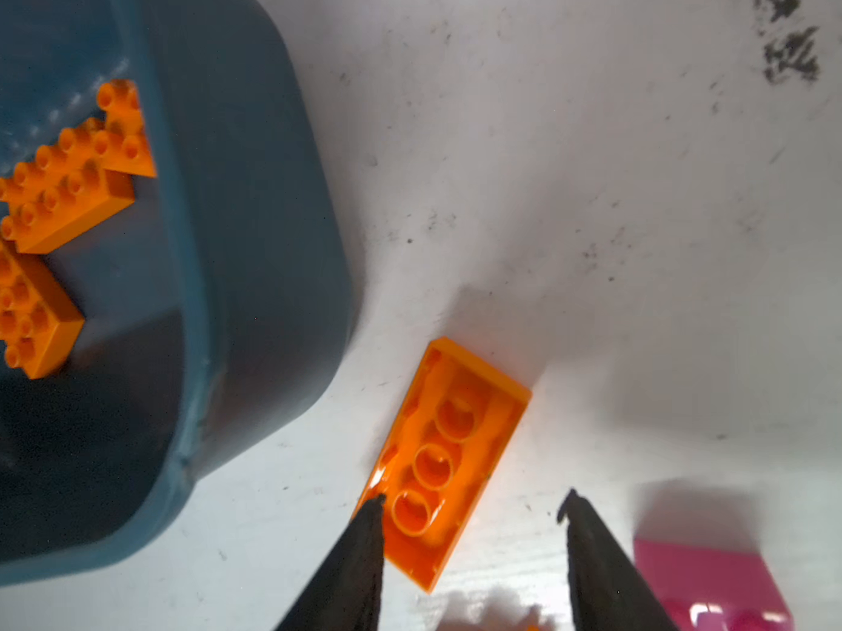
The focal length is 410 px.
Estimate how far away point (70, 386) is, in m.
0.182
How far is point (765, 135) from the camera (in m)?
0.100
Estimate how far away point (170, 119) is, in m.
0.074
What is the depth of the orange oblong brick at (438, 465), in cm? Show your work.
Physical size ~ 3.1 cm
Endpoints: (387, 439), (483, 488)
Apparent size = sqrt((483 - 387)**2 + (488 - 439)**2) = 108 px
Depth = focal length * physical size / apparent size = 410 * 3.1 / 108 = 11.8 cm
